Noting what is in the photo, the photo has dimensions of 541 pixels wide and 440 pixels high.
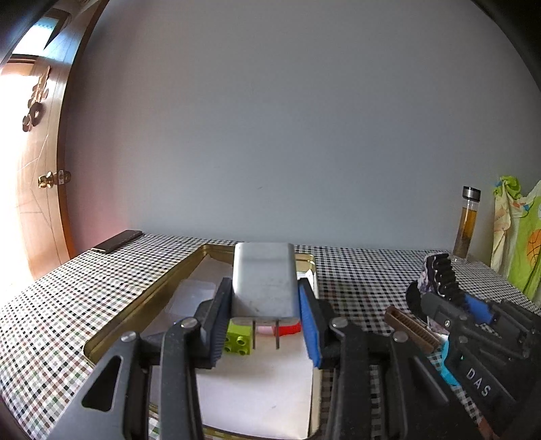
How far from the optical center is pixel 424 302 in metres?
0.119

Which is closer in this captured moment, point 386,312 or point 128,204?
point 386,312

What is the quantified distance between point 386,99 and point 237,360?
1.997 ft

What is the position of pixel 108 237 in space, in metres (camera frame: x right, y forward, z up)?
(-0.565, 0.592, -0.024)

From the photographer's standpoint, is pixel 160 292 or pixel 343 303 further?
pixel 343 303

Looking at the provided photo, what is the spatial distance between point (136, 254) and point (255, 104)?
445mm

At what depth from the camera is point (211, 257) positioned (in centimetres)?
35.4

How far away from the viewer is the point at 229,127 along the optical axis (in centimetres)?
45.3

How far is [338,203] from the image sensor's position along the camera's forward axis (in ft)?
1.551

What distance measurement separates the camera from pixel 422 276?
0.430 ft

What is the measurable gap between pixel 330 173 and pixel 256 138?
192 millimetres

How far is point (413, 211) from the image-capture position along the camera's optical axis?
44.9cm

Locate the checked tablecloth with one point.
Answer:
[61, 294]

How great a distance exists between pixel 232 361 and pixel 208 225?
40.2cm

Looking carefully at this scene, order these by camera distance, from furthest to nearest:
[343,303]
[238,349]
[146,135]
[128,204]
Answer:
1. [128,204]
2. [146,135]
3. [343,303]
4. [238,349]

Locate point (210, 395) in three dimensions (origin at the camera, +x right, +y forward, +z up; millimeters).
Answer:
(-46, 131, -140)

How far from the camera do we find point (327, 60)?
36.9 centimetres

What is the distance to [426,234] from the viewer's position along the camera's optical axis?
0.459 metres
